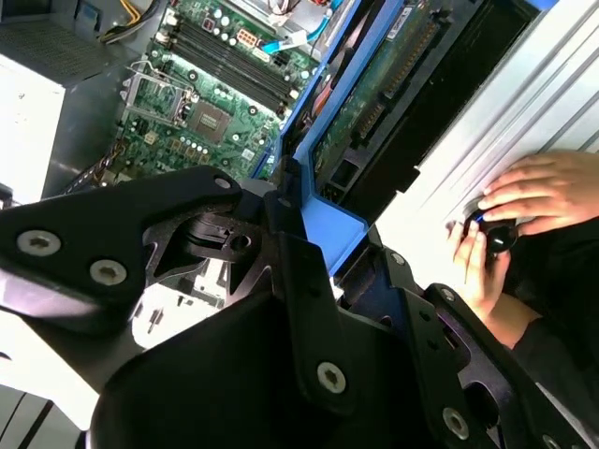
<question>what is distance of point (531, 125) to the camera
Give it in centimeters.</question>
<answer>44.1 centimetres.</answer>
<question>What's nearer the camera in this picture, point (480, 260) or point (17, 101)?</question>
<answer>Point (17, 101).</answer>
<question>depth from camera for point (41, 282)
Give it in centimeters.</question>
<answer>6.0 centimetres.</answer>
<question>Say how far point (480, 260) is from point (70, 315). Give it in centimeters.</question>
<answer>49.0 centimetres.</answer>
